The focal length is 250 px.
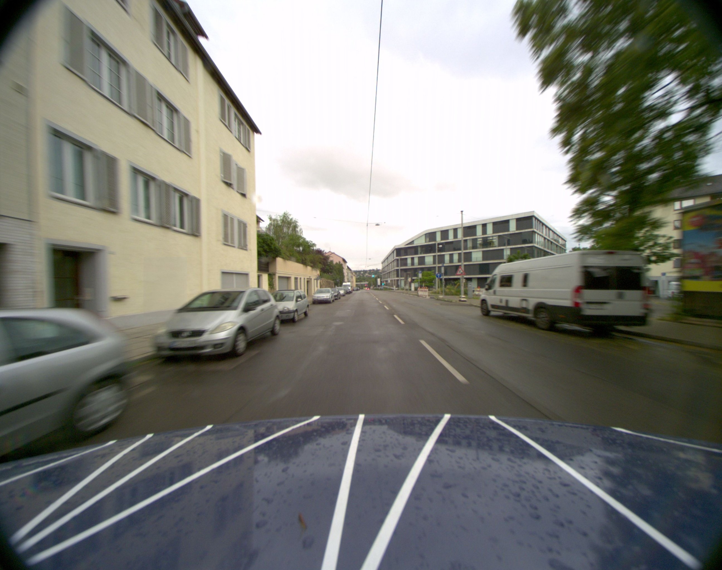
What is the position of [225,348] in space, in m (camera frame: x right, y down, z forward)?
(-2.84, 1.25, 5.25)

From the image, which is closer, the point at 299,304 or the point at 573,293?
the point at 573,293

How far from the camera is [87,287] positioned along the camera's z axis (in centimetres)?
736

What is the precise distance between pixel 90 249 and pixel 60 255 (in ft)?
2.27

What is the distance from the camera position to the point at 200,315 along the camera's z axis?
18.8 feet

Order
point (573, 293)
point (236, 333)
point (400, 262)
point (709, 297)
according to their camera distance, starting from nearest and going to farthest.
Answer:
point (236, 333) < point (573, 293) < point (709, 297) < point (400, 262)

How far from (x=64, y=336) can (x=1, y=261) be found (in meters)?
5.40

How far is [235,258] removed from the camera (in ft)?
50.3

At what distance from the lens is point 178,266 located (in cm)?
1064

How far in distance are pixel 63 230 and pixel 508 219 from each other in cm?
7512

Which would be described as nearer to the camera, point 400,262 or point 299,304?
point 299,304

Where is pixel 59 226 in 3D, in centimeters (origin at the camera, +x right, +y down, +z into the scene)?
(-775, -157, 648)

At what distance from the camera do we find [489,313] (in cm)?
1153

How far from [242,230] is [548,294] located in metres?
16.4

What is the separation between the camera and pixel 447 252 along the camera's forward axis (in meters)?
76.3

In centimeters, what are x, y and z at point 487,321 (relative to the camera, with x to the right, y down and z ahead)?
(453, 121, 917)

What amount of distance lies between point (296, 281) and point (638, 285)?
26.9m

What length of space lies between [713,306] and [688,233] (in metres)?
2.36

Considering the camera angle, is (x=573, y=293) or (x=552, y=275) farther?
(x=552, y=275)

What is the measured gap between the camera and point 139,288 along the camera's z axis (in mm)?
8803

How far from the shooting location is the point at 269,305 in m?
8.10

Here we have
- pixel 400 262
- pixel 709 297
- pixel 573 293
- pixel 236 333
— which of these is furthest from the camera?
pixel 400 262

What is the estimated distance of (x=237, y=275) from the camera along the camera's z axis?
15.8 meters
